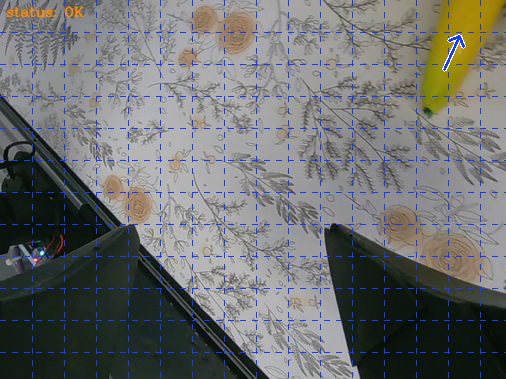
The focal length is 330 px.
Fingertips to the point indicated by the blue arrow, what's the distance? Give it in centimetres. 16.5 centimetres.
